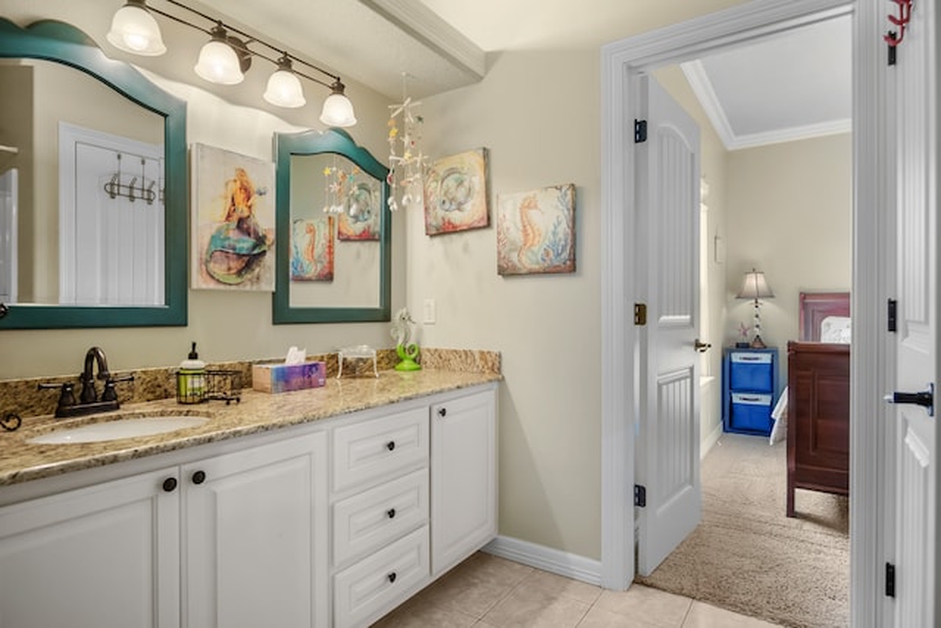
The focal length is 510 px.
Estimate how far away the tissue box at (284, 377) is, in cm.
188.2
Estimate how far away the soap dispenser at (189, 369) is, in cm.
164.6
